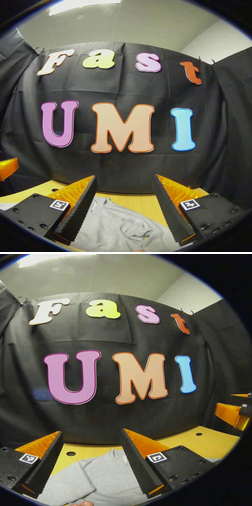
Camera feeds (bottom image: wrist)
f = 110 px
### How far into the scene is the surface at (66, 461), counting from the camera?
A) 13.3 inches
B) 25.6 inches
A)

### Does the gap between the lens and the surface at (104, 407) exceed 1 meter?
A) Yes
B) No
B)

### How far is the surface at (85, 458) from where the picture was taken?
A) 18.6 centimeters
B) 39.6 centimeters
B)

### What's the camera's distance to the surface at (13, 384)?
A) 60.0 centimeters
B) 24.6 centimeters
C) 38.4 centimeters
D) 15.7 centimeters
C)

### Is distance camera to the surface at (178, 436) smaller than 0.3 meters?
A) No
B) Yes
A)

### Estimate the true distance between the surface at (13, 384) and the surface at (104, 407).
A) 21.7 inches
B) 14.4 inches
A)

